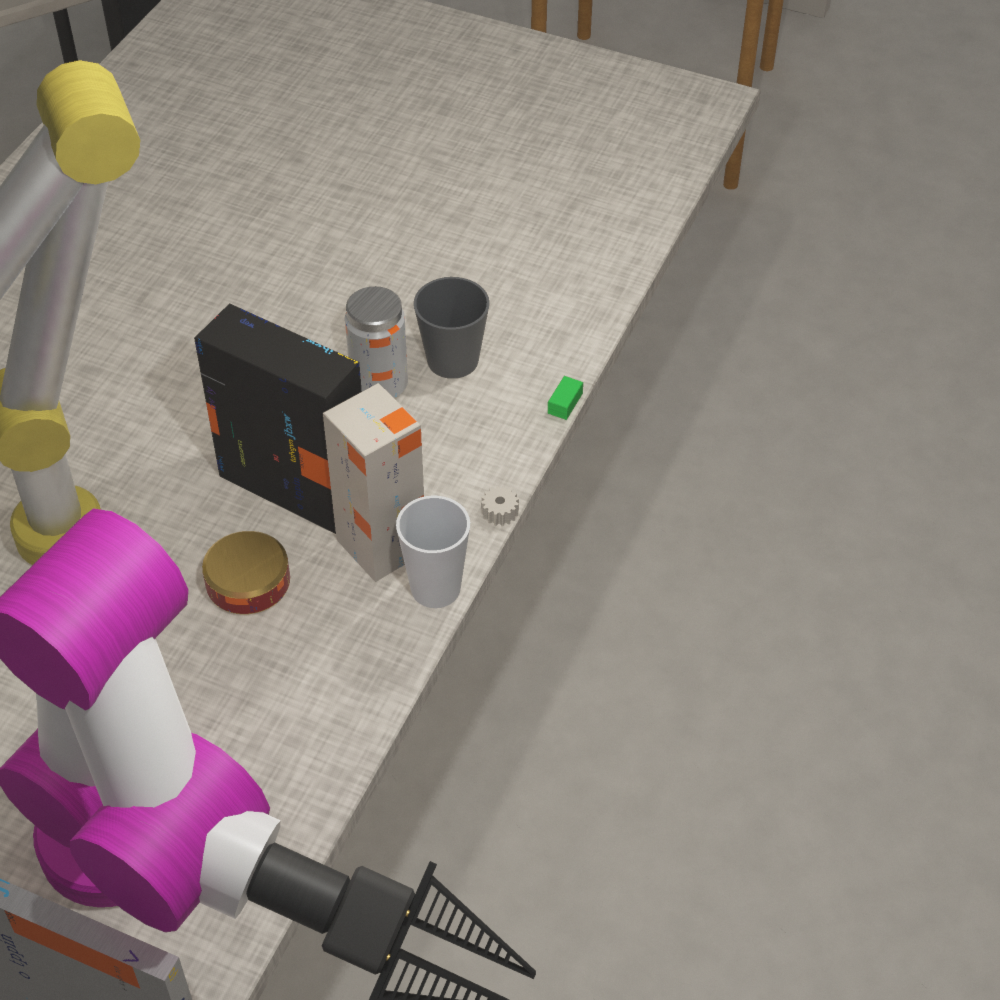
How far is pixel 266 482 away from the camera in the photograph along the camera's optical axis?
5.916ft

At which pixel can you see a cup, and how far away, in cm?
[451,312], 194.8 cm

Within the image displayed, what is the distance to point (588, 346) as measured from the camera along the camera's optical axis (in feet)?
6.482

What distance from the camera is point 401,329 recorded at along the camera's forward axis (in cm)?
185.2

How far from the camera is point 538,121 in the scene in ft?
7.337

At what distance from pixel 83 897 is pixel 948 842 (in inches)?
52.03

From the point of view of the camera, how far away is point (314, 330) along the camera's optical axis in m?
1.991

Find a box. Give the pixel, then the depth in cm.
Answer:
[273, 409], 170.0 cm

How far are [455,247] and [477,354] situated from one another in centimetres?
20.8

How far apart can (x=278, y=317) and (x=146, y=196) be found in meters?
0.277

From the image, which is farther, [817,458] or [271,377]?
[817,458]

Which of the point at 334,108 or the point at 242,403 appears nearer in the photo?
the point at 242,403

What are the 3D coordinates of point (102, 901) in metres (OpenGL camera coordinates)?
(-0.346, -0.349, -1.517)

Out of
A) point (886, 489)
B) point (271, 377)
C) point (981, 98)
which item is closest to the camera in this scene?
point (271, 377)

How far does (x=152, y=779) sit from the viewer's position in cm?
122.9

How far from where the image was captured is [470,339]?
74.47 inches

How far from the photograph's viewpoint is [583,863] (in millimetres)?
2371

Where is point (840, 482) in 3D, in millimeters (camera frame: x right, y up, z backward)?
(549, 28, -2811)

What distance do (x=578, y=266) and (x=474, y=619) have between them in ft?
2.439
